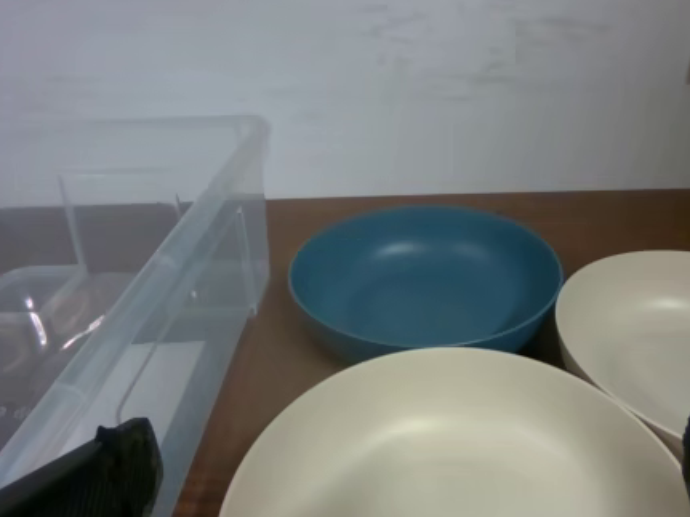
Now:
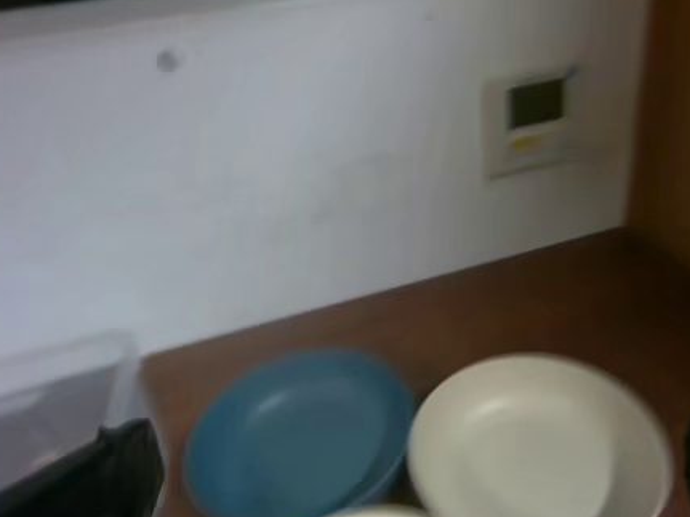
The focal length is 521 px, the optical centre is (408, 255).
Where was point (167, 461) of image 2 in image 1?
[272, 278]
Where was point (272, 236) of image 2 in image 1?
[430, 90]
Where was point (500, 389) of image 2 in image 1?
[676, 288]
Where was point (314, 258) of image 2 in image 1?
[467, 129]
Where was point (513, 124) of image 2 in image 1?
out of view
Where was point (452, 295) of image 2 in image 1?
[614, 207]
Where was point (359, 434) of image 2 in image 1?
[489, 298]
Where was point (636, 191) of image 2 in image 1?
out of view
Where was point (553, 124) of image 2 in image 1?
out of view
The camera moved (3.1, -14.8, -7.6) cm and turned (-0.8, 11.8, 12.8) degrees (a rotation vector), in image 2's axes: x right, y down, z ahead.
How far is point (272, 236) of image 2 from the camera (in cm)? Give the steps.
Match in image 1: (430, 90)
Lens distortion: small
Without the rotation = (430, 90) rotated by (0.8, -11.8, -12.8) degrees = (283, 90)
Shift in y = 90 - 236 = -146 px
Pixels from centre = 90 - 255 = -165 px
Depth = (focal length * move down - pixels from centre * move ahead) / shift = (521 * (-14.8) - (-165) * (-7.6)) / (-146) = (-7710.8 - 1254) / (-146) = -8964.8 / (-146) = 61.4 cm
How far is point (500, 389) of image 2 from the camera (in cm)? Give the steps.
Match in image 1: (676, 288)
Lens distortion: small
Without the rotation = (676, 288) rotated by (0.8, -11.8, -12.8) degrees = (552, 234)
Shift in y = 234 - 389 = -155 px
Pixels from centre = 234 - 255 = -21 px
Depth = (focal length * move down - pixels from centre * move ahead) / shift = (521 * (-14.8) - (-21) * (-7.6)) / (-155) = (-7710.8 - 159.6) / (-155) = -7870.4 / (-155) = 50.8 cm
